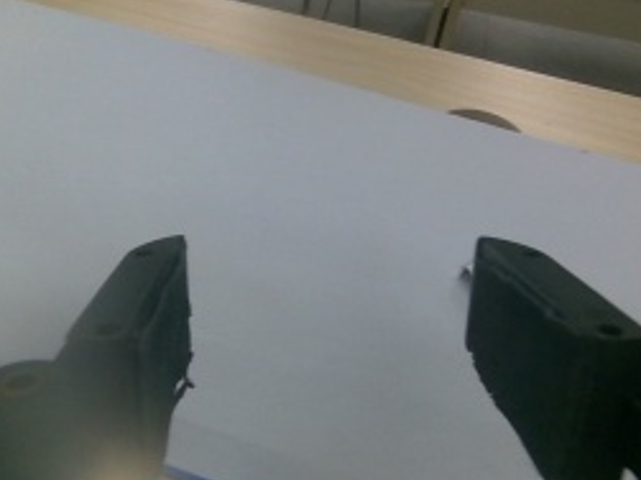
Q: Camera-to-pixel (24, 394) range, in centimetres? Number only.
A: 6.2
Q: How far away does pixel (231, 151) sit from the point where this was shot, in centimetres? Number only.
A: 24.6
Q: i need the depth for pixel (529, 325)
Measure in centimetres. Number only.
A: 8.1
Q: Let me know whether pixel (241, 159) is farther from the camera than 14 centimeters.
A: yes
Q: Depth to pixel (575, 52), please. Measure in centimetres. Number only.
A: 137.5
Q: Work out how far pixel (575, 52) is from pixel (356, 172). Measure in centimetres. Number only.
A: 134.4
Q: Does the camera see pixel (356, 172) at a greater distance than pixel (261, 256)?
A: yes
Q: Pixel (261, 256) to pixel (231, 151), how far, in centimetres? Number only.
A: 6.3
